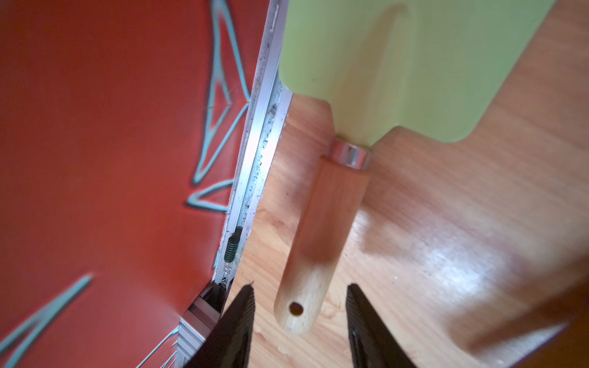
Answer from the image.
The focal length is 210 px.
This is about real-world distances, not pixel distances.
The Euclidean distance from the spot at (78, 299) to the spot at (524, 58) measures 21.0cm.
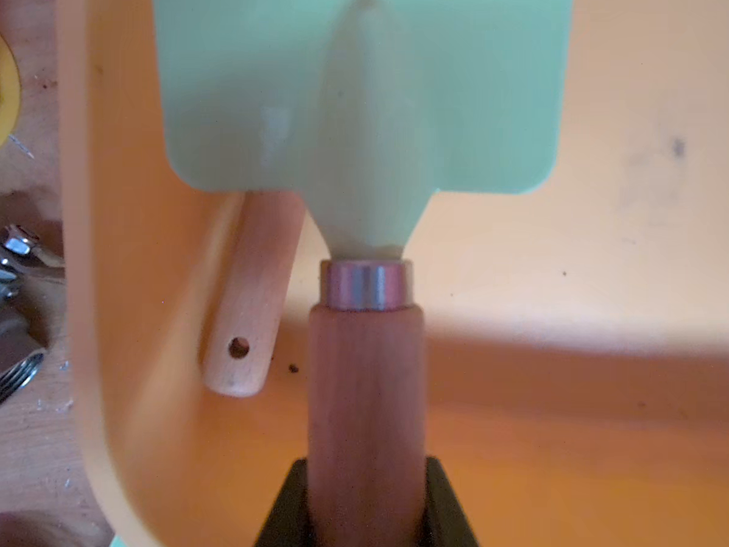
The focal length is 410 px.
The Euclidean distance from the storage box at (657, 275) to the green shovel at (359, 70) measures 15.0cm.
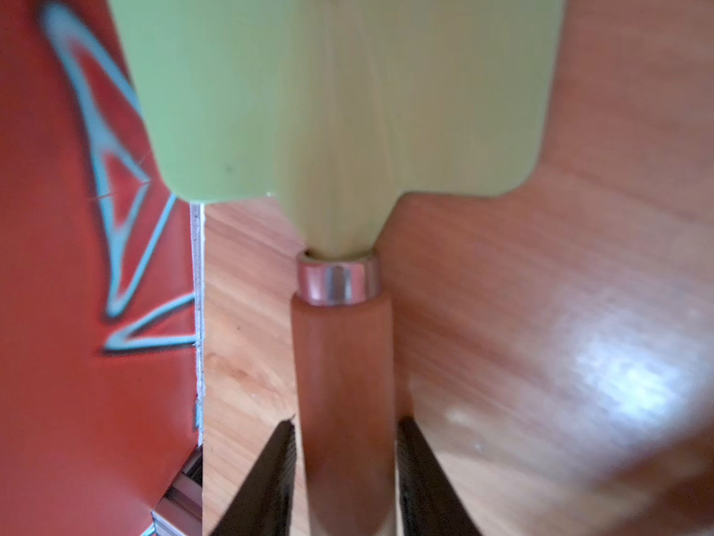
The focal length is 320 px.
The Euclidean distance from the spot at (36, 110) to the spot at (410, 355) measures 12.1cm.
